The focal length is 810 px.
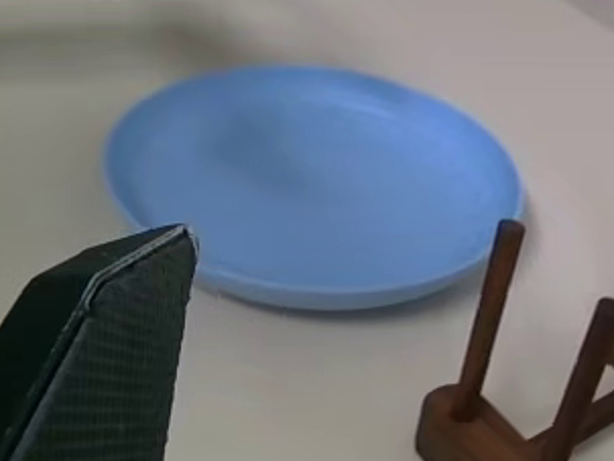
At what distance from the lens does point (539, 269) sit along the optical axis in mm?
353

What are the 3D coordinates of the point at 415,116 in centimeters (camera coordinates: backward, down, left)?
(-42.4, -6.1, -5.9)

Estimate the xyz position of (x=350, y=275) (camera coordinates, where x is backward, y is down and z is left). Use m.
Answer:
(-0.331, 0.018, -0.019)

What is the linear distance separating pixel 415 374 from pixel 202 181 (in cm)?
13.9

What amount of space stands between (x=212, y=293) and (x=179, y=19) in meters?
0.270

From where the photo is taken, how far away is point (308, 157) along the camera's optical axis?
0.404 meters

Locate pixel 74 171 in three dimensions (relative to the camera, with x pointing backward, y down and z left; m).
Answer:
(-0.386, -0.028, 0.107)

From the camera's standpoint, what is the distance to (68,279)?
0.078 metres

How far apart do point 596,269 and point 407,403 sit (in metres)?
0.127

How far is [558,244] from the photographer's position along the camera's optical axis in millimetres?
369

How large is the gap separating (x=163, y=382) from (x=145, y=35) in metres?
0.447

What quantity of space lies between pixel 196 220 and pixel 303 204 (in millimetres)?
52

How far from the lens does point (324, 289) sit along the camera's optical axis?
0.979ft

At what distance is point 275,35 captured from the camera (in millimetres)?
530

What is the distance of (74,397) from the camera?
0.070 meters

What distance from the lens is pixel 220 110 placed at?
1.341 feet

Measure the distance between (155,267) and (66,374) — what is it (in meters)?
0.022

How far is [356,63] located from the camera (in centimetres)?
50.9
